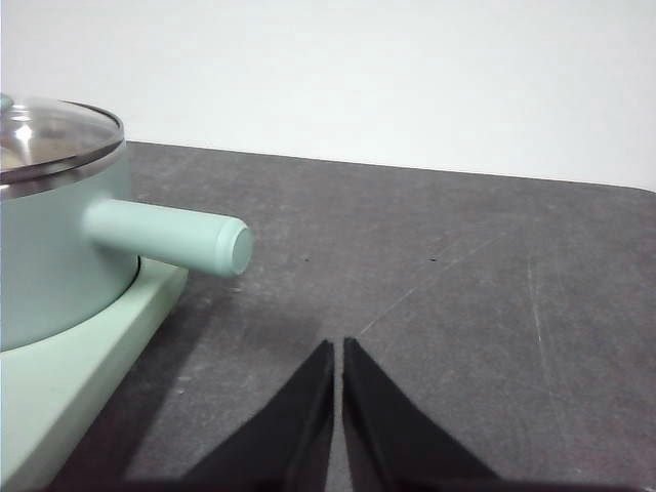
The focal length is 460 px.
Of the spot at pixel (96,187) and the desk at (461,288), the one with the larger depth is the desk at (461,288).
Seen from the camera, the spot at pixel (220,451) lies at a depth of 7 cm.
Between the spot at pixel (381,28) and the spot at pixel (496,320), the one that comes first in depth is the spot at pixel (496,320).
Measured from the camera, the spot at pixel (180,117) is 72 cm away.
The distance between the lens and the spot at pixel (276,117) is 71 cm.
